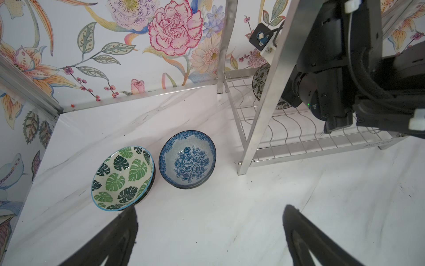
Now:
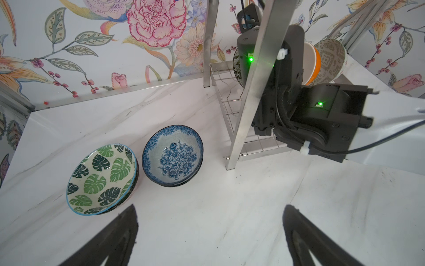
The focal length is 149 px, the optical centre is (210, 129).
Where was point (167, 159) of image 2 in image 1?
[181, 162]
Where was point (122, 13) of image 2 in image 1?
[144, 26]
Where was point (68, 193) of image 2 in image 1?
[92, 189]
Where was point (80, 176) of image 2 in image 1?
[103, 174]
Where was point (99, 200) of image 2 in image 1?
[118, 197]
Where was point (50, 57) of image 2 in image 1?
[79, 65]
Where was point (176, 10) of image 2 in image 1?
[193, 22]
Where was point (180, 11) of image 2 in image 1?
[196, 23]
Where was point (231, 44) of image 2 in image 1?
[244, 52]
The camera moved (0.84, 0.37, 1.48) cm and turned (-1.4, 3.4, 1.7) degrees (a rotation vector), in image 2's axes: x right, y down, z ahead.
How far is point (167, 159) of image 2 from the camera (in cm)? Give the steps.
In image 1: (181, 162)
Lens distortion: small
Without the rotation = (181, 162) rotated by (1.4, -3.4, -1.7) degrees = (173, 160)
Disparity in x = 173 − 167 = 6 px, too small to triangulate
Depth by eye ≈ 32.2 cm
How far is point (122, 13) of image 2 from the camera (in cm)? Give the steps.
In image 1: (144, 26)
Lens distortion: small, but non-square pixels can throw off triangulation
Depth by eye ≈ 36.3 cm
